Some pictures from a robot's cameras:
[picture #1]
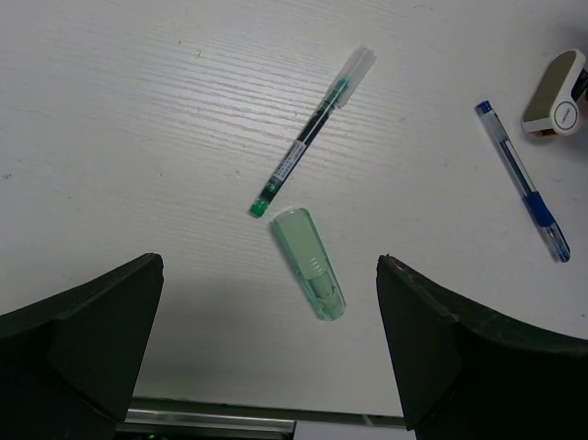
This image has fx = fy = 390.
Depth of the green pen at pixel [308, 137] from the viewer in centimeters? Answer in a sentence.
The green pen at pixel [308, 137] has a depth from the camera of 26.7 cm.
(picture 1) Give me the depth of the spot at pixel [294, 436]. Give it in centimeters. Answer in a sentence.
The spot at pixel [294, 436] lies at roughly 28.4 cm from the camera.
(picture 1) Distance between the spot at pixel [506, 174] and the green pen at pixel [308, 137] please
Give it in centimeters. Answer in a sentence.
The distance from the spot at pixel [506, 174] to the green pen at pixel [308, 137] is 16.5 cm.
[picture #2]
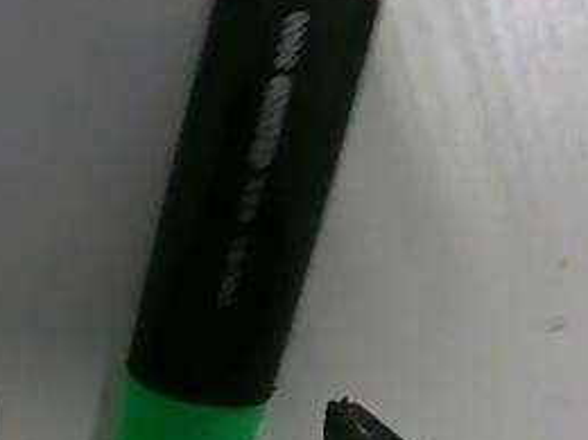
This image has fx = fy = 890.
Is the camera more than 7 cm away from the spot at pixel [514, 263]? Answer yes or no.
yes
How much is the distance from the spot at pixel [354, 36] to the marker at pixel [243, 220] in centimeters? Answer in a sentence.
Measured point to point, the spot at pixel [354, 36] and the marker at pixel [243, 220] are 3.2 cm apart.
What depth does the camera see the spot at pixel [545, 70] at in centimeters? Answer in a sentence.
Along the camera's viewing axis, the spot at pixel [545, 70] is 15.0 cm out.
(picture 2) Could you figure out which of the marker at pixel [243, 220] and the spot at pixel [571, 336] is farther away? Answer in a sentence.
Checking the marker at pixel [243, 220] against the spot at pixel [571, 336], the farther from the camera turns out to be the spot at pixel [571, 336].
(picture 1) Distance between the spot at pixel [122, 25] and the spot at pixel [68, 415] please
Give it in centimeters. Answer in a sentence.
The Euclidean distance from the spot at pixel [122, 25] to the spot at pixel [68, 415] measures 23.6 cm.
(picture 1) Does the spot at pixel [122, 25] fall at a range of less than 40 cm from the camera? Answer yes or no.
yes
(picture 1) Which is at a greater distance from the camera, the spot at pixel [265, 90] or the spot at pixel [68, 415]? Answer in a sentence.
Comparing the spot at pixel [68, 415] and the spot at pixel [265, 90], the more distant object is the spot at pixel [265, 90].
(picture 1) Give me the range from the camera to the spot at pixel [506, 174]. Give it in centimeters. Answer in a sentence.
The camera is separated from the spot at pixel [506, 174] by 31.0 cm.
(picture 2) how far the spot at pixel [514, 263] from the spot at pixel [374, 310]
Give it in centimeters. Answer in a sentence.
The spot at pixel [374, 310] lies at a distance from the spot at pixel [514, 263] of about 2.6 cm.
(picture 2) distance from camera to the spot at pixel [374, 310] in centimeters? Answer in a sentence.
Looking through the camera, the spot at pixel [374, 310] is about 16.8 cm away.
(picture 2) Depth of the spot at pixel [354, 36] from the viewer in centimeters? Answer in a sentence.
The spot at pixel [354, 36] has a depth from the camera of 13.7 cm.
